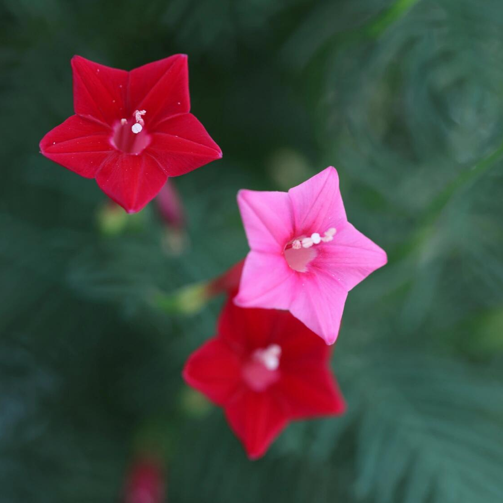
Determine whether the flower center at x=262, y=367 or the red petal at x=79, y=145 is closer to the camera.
The red petal.

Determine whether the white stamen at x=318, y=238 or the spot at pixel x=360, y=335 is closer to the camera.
The white stamen at x=318, y=238.

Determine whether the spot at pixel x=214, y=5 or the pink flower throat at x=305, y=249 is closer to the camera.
The pink flower throat at x=305, y=249.

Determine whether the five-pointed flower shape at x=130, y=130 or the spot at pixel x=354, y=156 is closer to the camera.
The five-pointed flower shape at x=130, y=130.

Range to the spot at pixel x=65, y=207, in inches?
5.9 in.

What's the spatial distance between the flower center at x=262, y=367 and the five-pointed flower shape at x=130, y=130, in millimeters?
37 mm.

